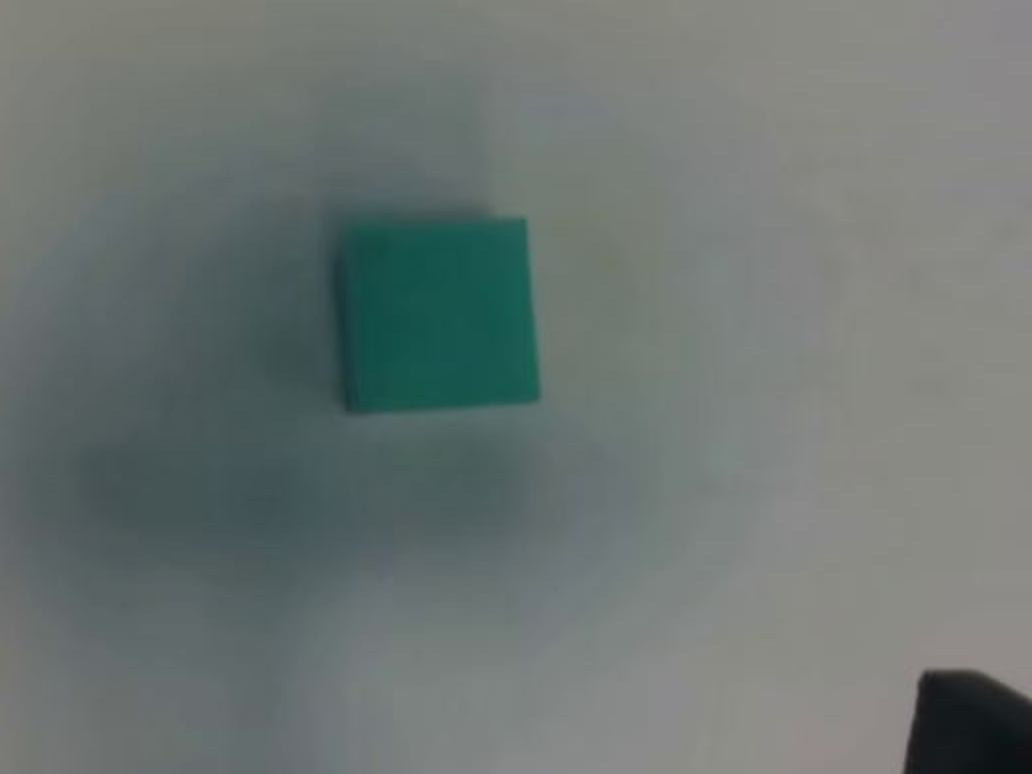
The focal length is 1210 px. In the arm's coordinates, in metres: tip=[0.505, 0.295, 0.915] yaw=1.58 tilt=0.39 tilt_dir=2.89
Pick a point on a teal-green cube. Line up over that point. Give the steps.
Teal-green cube: pixel (440, 312)
Spot straight below the gripper: (340, 523)
Gap right in the image ≈ 0.019 m
Gap up in the image ≈ 0.048 m
Image right, in the arm's axes = (cos(yaw), sin(yaw)) = (cos(1.58), sin(1.58)) = (-0.009, 1.000)
Image up, in the arm's axes = (-sin(yaw), cos(yaw)) = (-1.000, -0.009)
Move = gap right × image right + gap up × image up = 0.019 × (-0.009, 1.000) + 0.048 × (-1.000, -0.009) = (-0.048, 0.019) m
New position = tip + move = (0.505, 0.295) + (-0.048, 0.019) = (0.457, 0.314) m
Distance to move = √((-0.048)² + 0.019²) = 0.052 m
Already lined up (within 0.02 m)? 0.052 ≥ 0.02, so no
